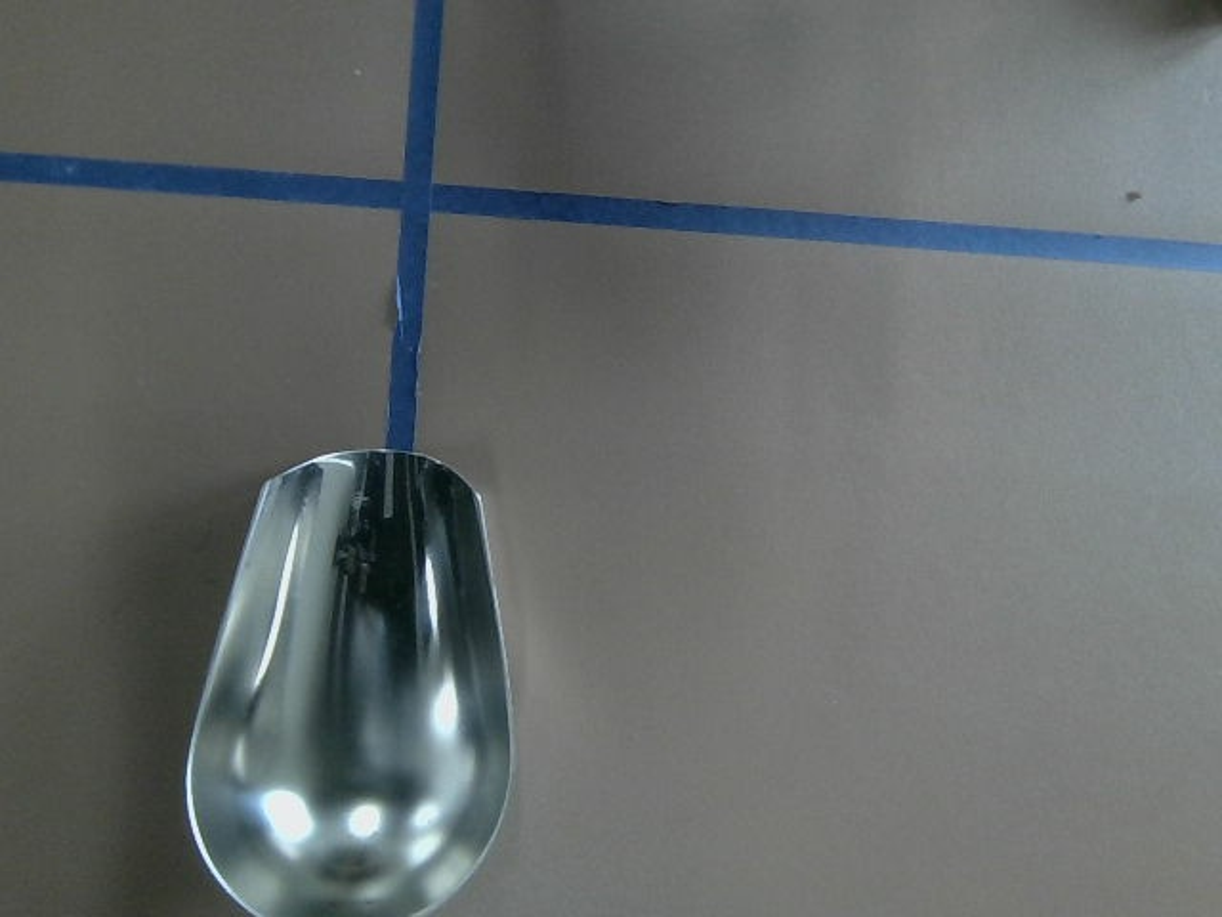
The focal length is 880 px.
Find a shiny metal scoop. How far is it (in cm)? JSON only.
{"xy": [350, 765], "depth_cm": 28.3}
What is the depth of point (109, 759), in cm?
30.4
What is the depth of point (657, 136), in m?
0.317
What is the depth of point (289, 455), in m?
0.308
